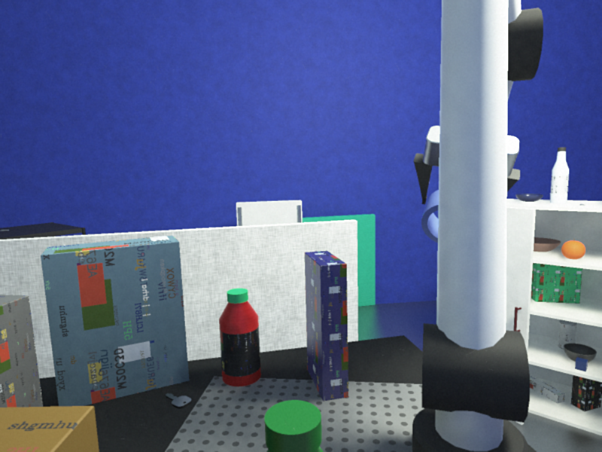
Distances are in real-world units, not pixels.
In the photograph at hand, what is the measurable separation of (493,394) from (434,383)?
0.050m

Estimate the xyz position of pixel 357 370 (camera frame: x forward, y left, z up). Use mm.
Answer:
(612, -86, -217)

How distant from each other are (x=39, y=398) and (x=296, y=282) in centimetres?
57.6

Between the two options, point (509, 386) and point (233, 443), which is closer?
point (509, 386)

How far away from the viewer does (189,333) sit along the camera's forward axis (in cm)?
93.3

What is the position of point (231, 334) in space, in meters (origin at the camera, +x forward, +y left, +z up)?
(0.564, 0.097, -0.151)

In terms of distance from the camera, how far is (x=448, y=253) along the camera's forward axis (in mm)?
397

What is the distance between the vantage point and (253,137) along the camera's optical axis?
288.0 cm

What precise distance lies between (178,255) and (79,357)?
17.9 centimetres

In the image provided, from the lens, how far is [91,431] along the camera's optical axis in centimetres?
18.7

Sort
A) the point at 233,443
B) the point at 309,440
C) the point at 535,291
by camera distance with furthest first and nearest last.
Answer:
the point at 535,291 → the point at 233,443 → the point at 309,440

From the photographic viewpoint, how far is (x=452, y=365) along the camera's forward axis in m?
0.373

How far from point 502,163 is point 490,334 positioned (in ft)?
0.530

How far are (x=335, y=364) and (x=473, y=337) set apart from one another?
205 mm

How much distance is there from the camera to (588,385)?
1690 millimetres

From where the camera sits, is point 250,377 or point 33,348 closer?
point 33,348

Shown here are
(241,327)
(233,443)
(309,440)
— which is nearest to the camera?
(309,440)

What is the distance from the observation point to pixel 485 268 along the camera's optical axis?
0.379 meters

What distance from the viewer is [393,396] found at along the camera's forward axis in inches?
21.20

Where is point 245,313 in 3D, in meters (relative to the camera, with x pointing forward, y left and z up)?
(0.570, 0.078, -0.123)

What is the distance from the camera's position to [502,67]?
1.300 ft

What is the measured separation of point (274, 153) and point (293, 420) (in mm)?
2775
